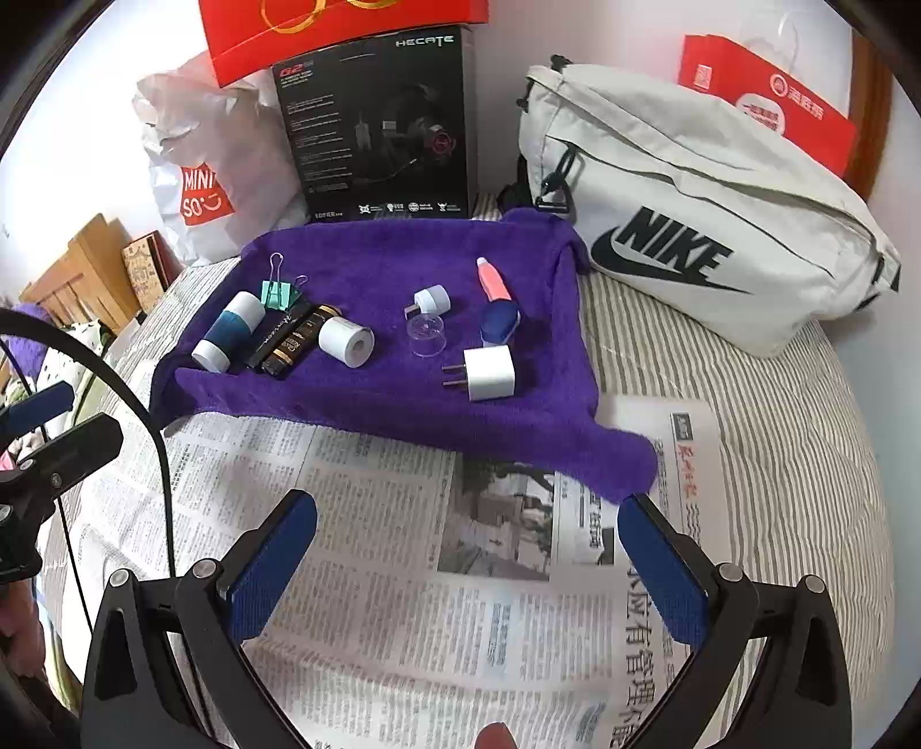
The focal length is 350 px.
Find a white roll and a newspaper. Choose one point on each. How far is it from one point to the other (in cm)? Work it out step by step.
White roll: at (346, 341), depth: about 22.9 cm
Newspaper: at (455, 594), depth: about 16.4 cm
Gap across the image: about 15.9 cm
Depth gap = 22.9 - 16.4 = 6.5 cm
Total distance = sqrt(gap across the image^2 + depth gap^2) = sqrt(15.9^2 + 6.5^2) = 17.2 cm
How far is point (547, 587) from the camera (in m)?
0.163
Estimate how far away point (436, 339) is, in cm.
24.3
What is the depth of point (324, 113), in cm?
27.2
